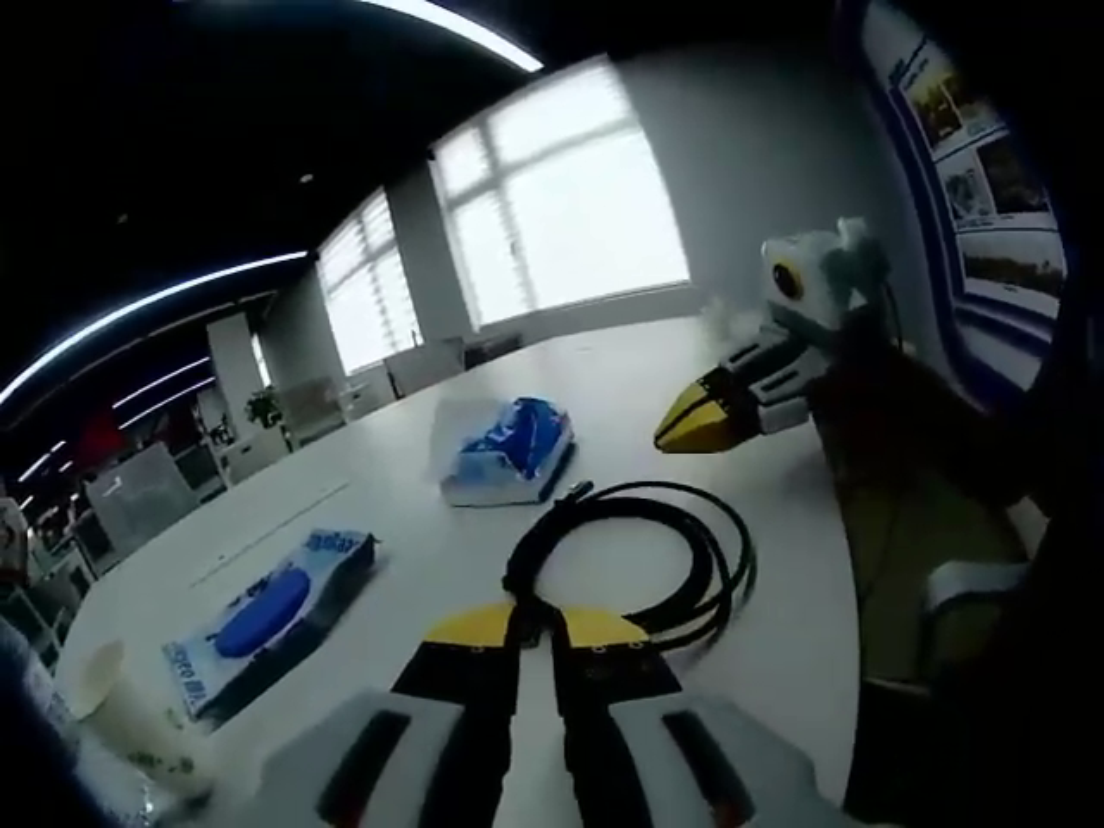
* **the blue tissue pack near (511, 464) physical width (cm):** 8.2
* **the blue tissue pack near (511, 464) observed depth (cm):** 30.2
